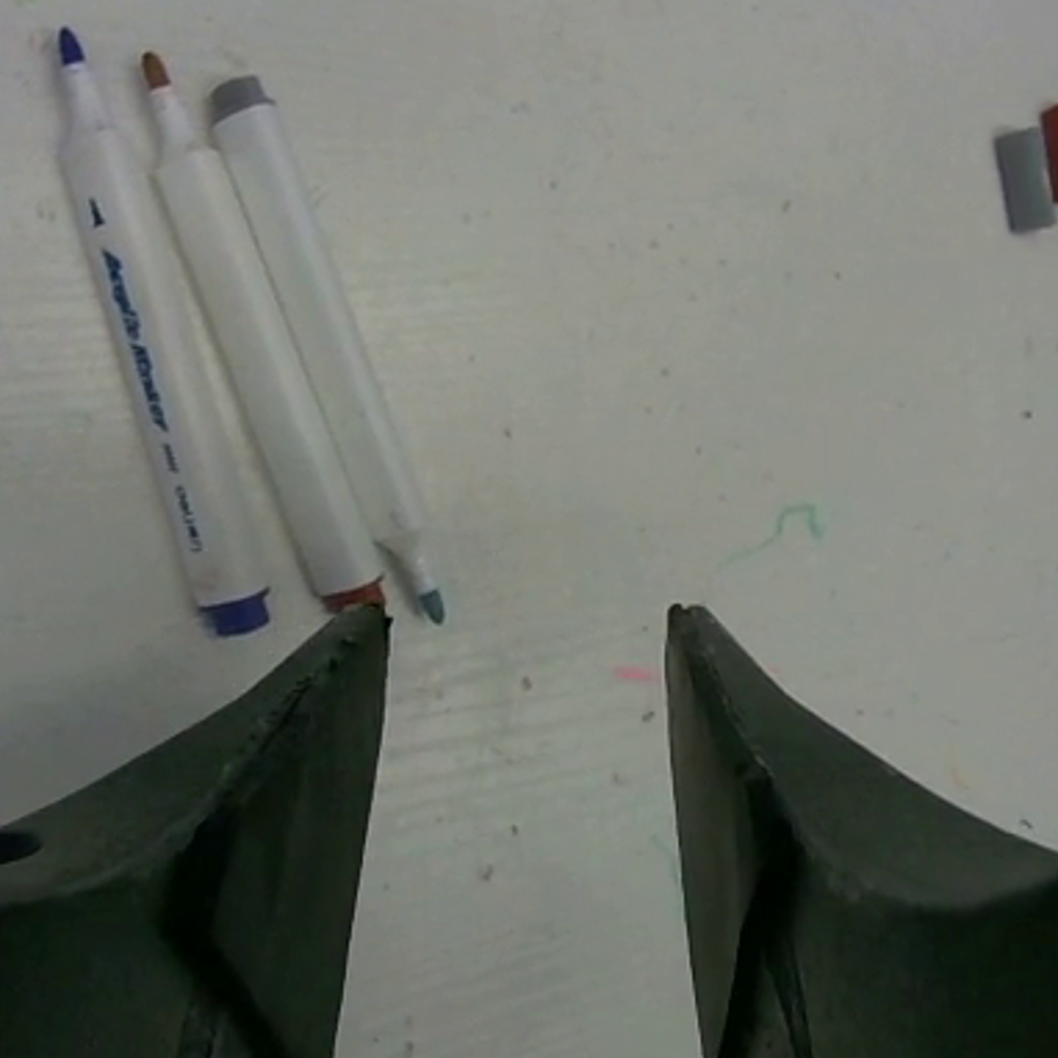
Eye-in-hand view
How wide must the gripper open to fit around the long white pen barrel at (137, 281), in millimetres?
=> 14mm
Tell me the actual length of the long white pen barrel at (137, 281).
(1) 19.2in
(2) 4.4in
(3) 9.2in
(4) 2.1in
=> (2)
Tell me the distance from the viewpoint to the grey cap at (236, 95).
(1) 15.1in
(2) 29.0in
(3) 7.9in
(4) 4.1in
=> (3)
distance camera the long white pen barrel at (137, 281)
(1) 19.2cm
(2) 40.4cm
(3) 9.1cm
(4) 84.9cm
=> (1)
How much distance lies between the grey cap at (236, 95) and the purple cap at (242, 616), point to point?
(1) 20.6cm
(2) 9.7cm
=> (2)
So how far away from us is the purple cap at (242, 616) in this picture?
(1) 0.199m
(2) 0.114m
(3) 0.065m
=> (1)
